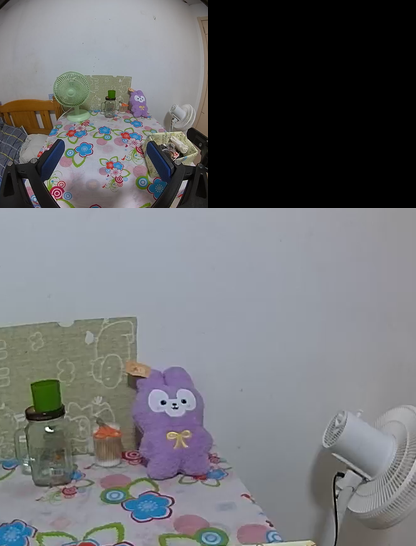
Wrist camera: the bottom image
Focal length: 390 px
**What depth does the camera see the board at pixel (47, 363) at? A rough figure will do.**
The camera is 72 cm from the board at pixel (47, 363).

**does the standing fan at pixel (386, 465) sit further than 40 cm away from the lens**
Yes

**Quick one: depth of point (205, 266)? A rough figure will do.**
Around 77 cm.

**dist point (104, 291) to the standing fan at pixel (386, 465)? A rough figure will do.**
The distance is about 68 cm.

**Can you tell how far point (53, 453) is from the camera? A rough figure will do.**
It's roughly 62 cm from the lens.

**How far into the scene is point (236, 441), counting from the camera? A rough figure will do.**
Roughly 87 cm from the viewpoint.

